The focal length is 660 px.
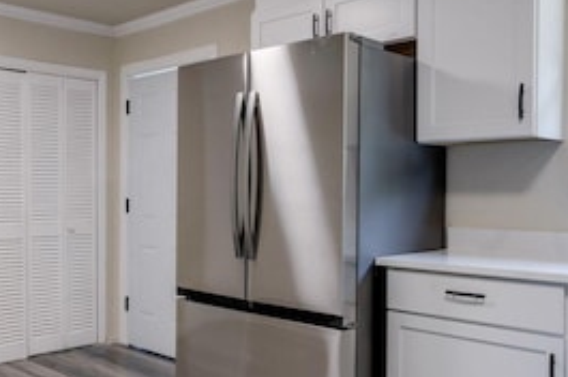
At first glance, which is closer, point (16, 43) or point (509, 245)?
point (509, 245)

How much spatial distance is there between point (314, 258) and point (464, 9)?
118 cm

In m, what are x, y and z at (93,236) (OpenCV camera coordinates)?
(-1.43, 0.36, 4.73)

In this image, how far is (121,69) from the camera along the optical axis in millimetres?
4840

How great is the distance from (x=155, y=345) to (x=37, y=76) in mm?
2095

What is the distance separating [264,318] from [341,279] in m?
0.42

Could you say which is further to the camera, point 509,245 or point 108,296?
point 108,296

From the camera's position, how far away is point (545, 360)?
2.49 m

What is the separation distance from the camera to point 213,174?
3.03 meters

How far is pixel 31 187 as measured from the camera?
4.29 m

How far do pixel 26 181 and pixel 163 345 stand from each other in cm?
152

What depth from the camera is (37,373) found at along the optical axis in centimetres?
392

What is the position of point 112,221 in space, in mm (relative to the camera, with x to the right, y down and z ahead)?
(-1307, 252, 4831)

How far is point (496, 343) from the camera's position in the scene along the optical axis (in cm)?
259

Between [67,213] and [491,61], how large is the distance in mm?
2960

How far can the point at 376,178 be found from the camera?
281 centimetres

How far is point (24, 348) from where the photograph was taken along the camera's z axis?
13.9ft

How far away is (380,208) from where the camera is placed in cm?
284

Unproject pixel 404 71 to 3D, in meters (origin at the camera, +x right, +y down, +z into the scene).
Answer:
(0.48, -0.50, 3.01)

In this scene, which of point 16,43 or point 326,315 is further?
point 16,43

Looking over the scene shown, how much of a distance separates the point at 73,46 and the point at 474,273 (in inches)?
128
